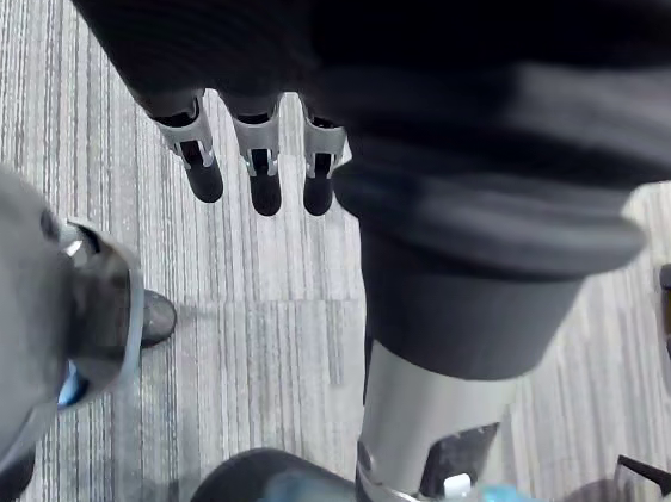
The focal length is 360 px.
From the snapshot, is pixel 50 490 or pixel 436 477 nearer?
pixel 436 477

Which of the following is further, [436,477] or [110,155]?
[110,155]

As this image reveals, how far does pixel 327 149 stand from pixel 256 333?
1.304 feet

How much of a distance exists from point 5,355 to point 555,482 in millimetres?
958

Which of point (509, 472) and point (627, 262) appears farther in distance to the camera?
point (509, 472)

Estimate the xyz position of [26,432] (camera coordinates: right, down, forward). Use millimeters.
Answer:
(-101, 59, 116)

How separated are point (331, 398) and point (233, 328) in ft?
0.59

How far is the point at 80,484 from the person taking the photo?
0.38 metres

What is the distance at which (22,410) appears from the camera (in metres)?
0.11

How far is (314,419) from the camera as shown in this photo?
51.2 centimetres

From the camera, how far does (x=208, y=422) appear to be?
447 mm

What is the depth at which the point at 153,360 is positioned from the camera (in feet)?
1.39

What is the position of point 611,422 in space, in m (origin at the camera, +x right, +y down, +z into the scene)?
(0.662, 0.412, 0.863)

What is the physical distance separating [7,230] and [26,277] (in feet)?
0.05

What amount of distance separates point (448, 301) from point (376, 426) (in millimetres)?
38

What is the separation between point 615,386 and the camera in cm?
88.0

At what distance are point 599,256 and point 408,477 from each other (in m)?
0.06

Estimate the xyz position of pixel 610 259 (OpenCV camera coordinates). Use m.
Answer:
(0.047, 0.001, 0.063)

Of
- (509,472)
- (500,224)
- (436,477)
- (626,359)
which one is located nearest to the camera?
(500,224)

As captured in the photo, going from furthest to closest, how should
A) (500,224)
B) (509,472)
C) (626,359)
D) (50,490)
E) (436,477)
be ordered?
(626,359), (509,472), (50,490), (436,477), (500,224)

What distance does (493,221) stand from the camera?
5.6 cm

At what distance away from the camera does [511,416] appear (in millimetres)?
695

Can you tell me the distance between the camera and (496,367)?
0.07 meters
